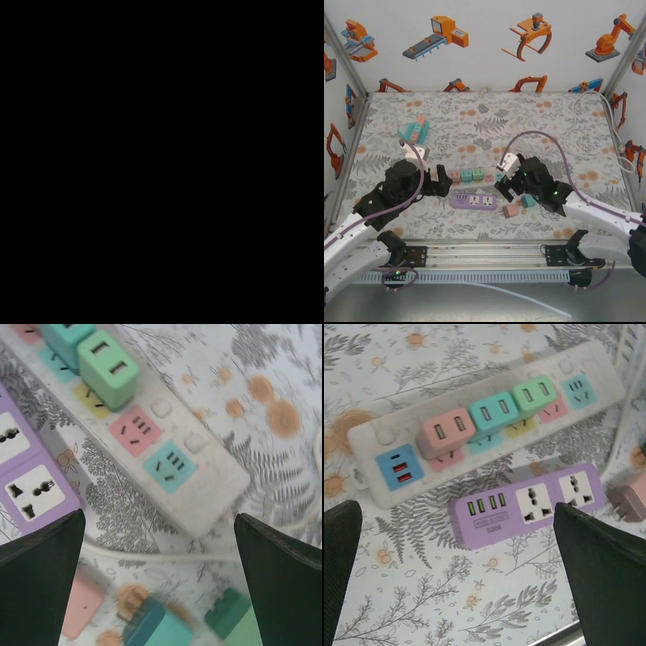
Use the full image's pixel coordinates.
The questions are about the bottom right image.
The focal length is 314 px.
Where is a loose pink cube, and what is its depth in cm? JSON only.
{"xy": [636, 500], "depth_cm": 33.7}
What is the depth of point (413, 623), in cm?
28.9
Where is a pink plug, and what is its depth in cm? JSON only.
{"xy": [447, 430], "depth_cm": 24.7}
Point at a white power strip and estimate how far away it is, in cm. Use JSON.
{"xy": [604, 368], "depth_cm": 35.2}
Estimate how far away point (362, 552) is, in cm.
28.9
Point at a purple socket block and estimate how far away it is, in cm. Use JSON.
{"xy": [537, 504], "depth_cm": 30.5}
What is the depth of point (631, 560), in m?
0.080
